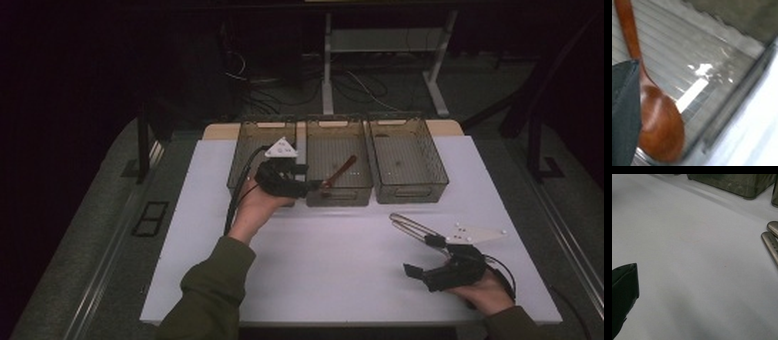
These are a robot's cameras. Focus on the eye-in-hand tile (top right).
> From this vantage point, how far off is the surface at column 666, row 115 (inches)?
8.6 inches.
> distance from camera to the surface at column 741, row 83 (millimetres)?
I'd say 167 millimetres.
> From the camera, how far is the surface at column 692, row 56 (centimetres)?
27.1 centimetres or so.
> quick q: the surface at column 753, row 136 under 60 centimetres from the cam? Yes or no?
Yes
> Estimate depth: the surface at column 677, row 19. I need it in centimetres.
29.6 centimetres from the camera.
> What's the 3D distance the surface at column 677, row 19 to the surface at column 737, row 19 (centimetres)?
It comes to 6.0 centimetres.
